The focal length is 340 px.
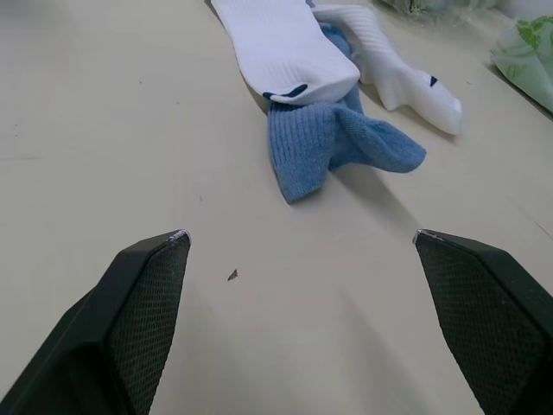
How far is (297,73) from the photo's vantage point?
0.248 m

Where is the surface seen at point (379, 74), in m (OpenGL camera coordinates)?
(0.082, 0.106, -0.270)

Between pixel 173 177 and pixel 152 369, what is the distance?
0.124 meters

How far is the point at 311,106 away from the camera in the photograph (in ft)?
0.638

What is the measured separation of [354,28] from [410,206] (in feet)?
0.507

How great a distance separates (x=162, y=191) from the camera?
0.575 feet

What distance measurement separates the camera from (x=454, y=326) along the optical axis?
84 millimetres

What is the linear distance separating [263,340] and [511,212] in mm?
213

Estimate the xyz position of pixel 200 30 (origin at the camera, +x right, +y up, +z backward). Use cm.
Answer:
(-6.3, 14.6, -27.7)

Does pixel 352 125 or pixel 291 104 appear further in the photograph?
pixel 291 104

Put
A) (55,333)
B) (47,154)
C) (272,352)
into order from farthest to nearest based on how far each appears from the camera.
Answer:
(47,154) → (272,352) → (55,333)

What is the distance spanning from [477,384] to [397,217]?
14.3 cm

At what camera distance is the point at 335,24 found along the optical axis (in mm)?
284

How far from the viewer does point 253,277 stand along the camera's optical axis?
0.530 feet

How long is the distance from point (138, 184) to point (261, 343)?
0.099 meters

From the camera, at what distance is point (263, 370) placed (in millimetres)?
138

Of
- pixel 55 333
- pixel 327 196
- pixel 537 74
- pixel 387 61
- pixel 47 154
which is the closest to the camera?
pixel 55 333

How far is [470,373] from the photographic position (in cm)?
7.7

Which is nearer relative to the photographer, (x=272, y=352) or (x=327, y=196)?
(x=272, y=352)

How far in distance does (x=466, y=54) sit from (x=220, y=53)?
311mm

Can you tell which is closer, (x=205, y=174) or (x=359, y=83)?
(x=205, y=174)

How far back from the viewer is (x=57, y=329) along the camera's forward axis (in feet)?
0.193

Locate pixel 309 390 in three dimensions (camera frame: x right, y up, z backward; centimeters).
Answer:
(1.4, -7.5, -13.9)
